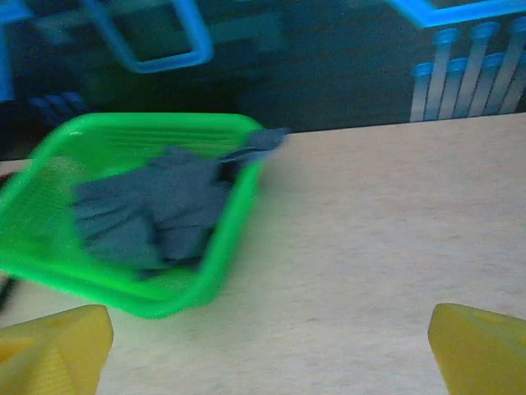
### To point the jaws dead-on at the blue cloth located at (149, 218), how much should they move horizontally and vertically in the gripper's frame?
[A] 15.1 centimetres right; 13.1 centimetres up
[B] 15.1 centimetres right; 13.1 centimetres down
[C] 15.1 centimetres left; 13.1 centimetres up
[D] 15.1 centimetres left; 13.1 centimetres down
[D]

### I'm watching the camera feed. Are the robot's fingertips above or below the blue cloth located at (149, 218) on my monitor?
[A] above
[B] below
[B]

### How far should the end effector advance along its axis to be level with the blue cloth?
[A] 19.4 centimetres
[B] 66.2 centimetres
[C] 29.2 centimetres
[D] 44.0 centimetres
[C]

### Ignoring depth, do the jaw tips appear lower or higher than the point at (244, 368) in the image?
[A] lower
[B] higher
[B]

